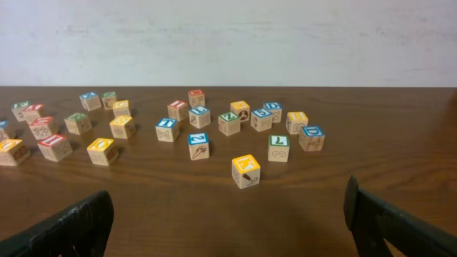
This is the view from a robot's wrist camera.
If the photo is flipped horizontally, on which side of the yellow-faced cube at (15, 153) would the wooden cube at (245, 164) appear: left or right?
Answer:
left
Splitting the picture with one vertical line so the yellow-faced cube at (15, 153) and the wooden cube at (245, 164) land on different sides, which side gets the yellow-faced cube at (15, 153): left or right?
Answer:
left
